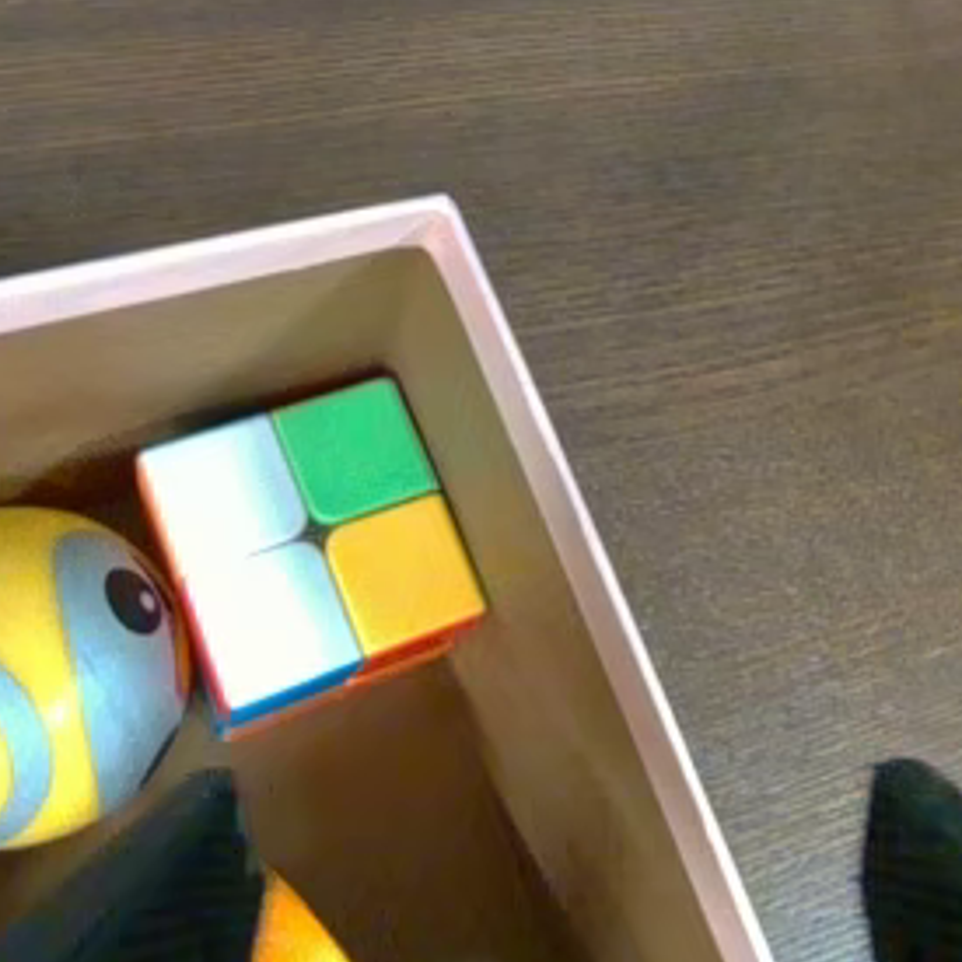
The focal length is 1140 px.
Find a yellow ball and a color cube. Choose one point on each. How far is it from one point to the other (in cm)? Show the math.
Yellow ball: pixel (12, 680), depth ≈ 17.8 cm
Color cube: pixel (299, 512), depth ≈ 20.9 cm
Gap in the image plane ≈ 4.5 cm
Depth gap = 20.9 - 17.8 = 3.1 cm
Straight-line distance = sqrt(gap in the image plane^2 + depth gap^2) = sqrt(4.5^2 + 3.1^2) = 5.5 cm
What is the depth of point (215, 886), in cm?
8.6
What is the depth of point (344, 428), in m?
0.217
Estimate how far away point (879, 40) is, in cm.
38.0
